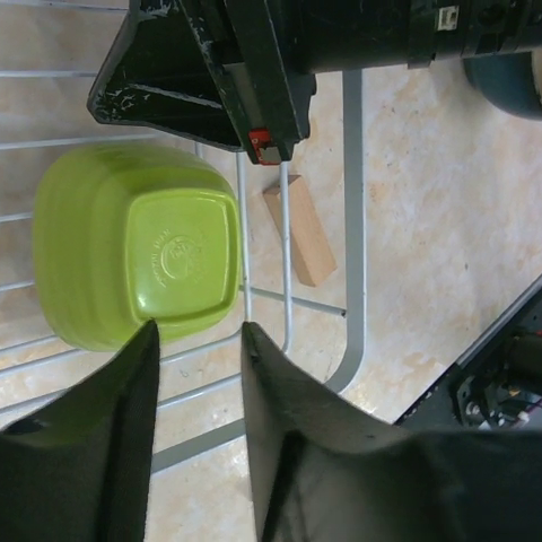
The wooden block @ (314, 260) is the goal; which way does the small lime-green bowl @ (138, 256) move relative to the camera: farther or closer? farther
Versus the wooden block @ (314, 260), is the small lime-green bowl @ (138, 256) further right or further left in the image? left
